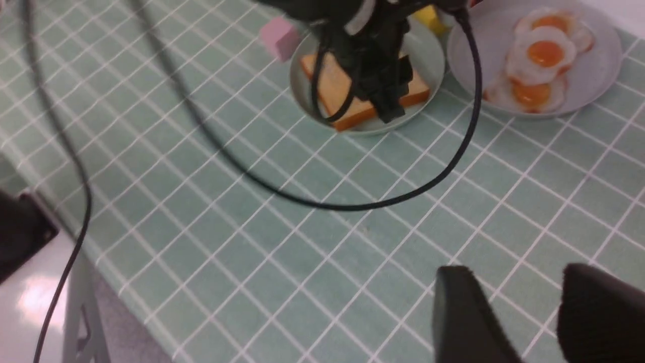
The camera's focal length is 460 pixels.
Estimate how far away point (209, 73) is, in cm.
61.7
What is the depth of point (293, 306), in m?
0.452
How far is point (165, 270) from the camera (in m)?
0.491
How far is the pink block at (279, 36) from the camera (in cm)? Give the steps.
Real span ≈ 4.8 cm
Opposite edges: (267, 24), (294, 51)
Span in pixels = sqrt((294 - 267)^2 + (51 - 24)^2) = 38 px
Depth = focal length * real span / span in pixels = 460 * 4.8 / 38 = 58.1 cm
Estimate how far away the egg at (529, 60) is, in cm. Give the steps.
Real span ≈ 8.2 cm
Opposite edges: (505, 70), (572, 43)
Span in pixels = sqrt((572 - 505)^2 + (70 - 43)^2) = 72 px
Depth = focal length * real span / span in pixels = 460 * 8.2 / 72 = 52.4 cm
